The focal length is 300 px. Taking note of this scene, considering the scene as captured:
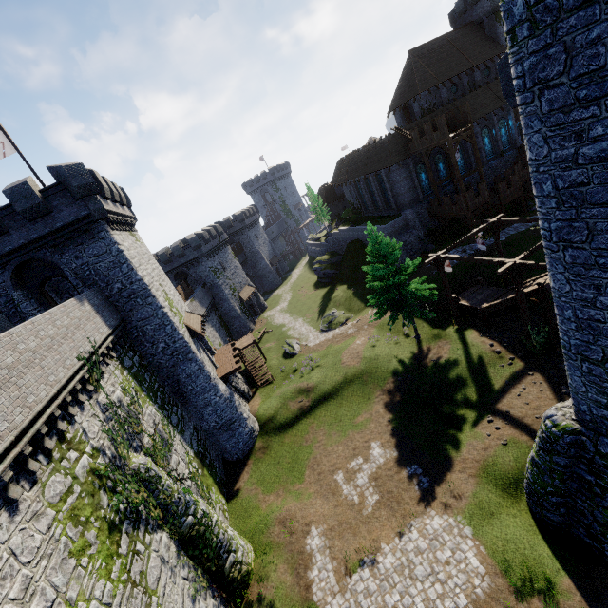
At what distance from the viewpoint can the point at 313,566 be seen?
48.5 feet

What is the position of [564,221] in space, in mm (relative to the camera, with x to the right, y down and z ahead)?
(6239, -1966, 7273)

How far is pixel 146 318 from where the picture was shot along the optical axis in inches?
831

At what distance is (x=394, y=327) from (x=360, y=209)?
2533 centimetres

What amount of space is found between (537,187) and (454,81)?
1767 inches

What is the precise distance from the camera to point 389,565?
532 inches

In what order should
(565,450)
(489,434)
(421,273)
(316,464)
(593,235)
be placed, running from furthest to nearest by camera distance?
(421,273), (316,464), (489,434), (565,450), (593,235)

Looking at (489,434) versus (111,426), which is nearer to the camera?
(111,426)

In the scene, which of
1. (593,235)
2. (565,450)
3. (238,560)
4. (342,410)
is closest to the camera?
(593,235)

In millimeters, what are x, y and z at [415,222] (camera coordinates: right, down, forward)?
(14091, -10253, 38375)

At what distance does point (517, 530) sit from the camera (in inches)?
501

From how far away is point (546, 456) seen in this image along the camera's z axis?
11141mm

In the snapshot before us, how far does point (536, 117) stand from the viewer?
262 inches

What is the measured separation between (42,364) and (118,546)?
22.6 feet

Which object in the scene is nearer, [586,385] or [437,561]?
[586,385]

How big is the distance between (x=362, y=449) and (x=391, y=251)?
47.5 ft

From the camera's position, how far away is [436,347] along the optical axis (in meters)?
24.8

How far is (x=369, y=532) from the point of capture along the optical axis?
1536cm

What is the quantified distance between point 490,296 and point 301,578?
23.0 meters

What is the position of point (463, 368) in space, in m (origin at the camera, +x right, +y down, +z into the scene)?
(11.20, 4.51, 21.39)

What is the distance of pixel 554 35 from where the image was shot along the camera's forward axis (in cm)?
572

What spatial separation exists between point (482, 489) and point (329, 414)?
12.1 meters
